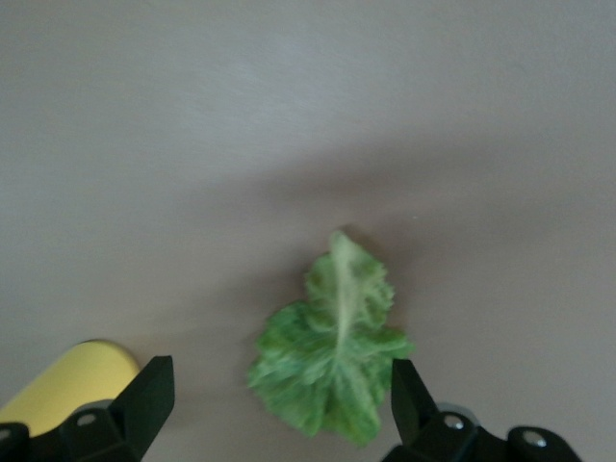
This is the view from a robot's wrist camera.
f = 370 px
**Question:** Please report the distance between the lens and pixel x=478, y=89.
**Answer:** 238 millimeters

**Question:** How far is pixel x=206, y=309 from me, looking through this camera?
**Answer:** 283 millimeters

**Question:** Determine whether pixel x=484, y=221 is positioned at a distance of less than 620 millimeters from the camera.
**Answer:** Yes

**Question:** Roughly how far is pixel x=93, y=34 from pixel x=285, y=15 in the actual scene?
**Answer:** 122 millimeters

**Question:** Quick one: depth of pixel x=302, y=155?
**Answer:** 252 millimeters

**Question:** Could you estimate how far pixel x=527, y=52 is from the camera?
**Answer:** 232 millimeters

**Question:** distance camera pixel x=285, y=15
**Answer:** 229 millimeters

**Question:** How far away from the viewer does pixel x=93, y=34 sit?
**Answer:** 234 millimeters

